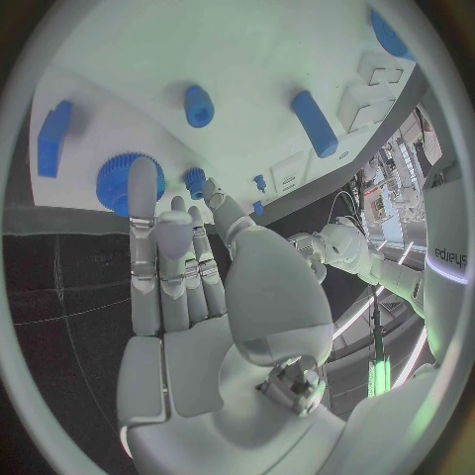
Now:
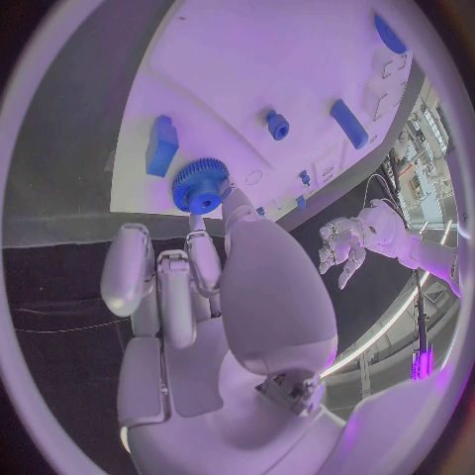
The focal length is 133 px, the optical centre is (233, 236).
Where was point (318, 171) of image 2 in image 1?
[277, 178]
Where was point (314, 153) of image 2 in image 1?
[271, 157]
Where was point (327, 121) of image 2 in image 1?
[286, 117]
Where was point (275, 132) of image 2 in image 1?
[192, 114]
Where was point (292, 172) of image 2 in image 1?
[244, 175]
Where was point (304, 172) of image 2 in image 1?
[260, 177]
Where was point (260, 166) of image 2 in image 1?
[198, 163]
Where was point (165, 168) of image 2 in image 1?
[55, 169]
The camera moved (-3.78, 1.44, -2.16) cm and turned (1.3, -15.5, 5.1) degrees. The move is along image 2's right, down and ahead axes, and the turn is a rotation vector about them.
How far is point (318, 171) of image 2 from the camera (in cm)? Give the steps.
In image 1: (277, 178)
Lens distortion: too large to triangulate
Estimated depth ≈ 19.4 cm
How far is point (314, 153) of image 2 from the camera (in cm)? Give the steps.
In image 1: (271, 157)
Lens distortion: too large to triangulate
Estimated depth ≈ 15.8 cm
